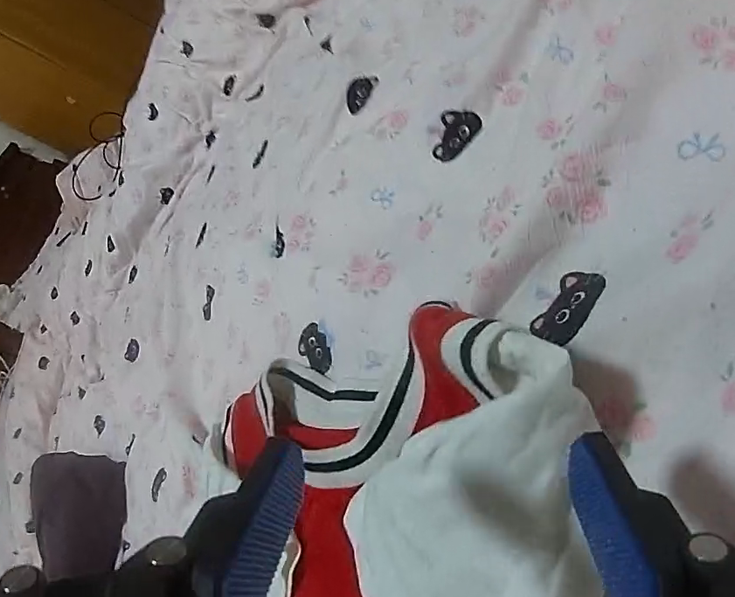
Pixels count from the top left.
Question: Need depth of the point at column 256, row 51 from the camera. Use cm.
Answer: roughly 66.7 cm

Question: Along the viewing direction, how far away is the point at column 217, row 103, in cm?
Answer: roughly 73.5 cm

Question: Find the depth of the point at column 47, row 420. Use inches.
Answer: roughly 39.4 in

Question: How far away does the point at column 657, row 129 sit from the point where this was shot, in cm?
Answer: roughly 17.5 cm

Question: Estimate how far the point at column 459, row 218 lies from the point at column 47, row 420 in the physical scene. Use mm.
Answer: roughly 1099 mm

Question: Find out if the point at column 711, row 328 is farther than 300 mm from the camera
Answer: no

